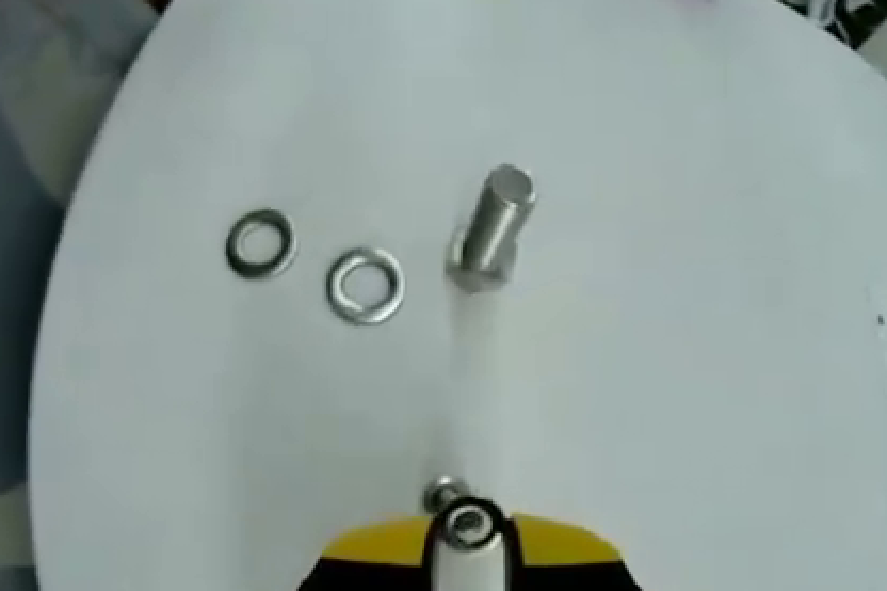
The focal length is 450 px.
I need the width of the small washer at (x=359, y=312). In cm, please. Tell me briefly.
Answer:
About 3.4 cm across.
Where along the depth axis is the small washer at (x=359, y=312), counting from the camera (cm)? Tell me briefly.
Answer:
Estimated at 19.5 cm.
